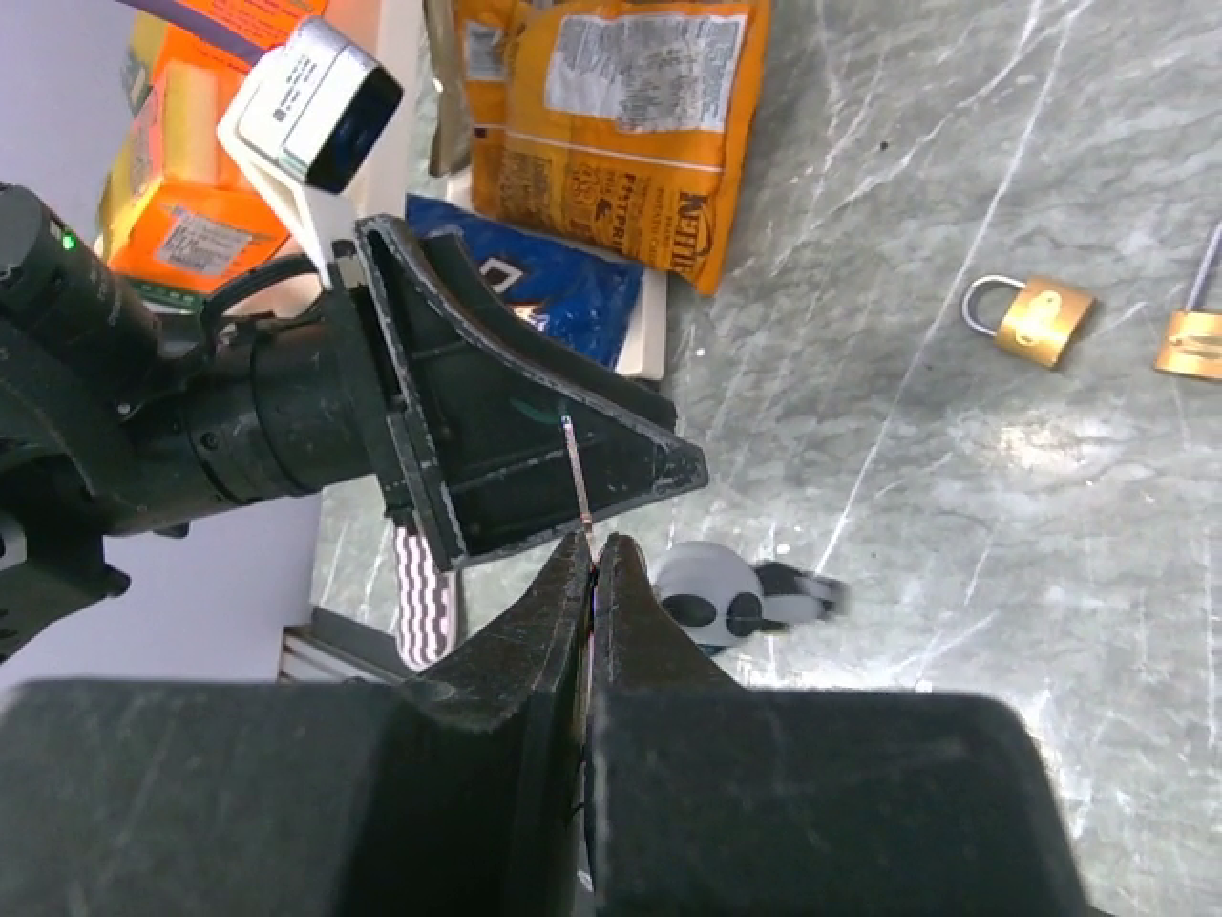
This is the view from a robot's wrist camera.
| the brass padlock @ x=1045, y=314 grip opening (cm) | 3.7 |
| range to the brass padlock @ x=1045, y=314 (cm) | 34.8 |
